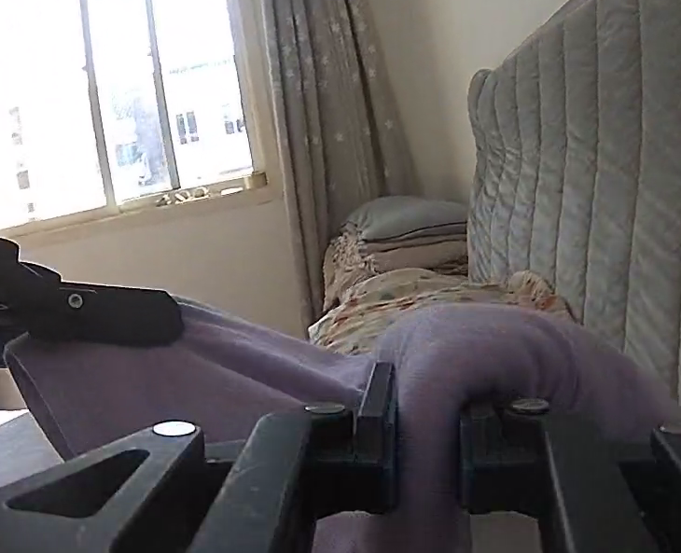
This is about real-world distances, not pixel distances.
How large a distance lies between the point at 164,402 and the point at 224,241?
8.503 feet

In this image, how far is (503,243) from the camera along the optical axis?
1428mm

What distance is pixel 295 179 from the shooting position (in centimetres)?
261.9

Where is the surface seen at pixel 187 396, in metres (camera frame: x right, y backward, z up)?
(-0.044, -0.194, -0.035)

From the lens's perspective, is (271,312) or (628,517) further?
(271,312)

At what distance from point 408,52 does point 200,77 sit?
2.965ft

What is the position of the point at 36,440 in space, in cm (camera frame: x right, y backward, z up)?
(-69.9, -145.7, -38.4)

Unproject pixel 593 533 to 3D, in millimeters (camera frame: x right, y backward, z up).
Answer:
(25, -63, -27)

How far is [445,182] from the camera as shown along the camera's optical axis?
2.581 m

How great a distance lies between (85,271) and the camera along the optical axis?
2.762 m

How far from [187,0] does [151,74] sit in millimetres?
355

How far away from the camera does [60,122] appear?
282.4cm

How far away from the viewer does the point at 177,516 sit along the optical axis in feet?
0.257

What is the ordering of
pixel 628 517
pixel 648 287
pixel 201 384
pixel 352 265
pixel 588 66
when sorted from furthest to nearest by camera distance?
pixel 352 265 > pixel 588 66 > pixel 648 287 > pixel 201 384 > pixel 628 517

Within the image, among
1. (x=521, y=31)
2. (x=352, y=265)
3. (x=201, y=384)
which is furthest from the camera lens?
(x=352, y=265)

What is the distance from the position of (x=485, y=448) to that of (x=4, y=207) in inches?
124.85

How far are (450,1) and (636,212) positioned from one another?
1.436m

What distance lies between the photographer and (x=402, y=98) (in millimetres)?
2680

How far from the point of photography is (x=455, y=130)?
7.716 ft

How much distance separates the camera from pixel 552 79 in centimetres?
110.9

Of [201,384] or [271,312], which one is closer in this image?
[201,384]

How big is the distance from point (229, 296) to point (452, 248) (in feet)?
3.519

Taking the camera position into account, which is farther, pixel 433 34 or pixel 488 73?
pixel 433 34
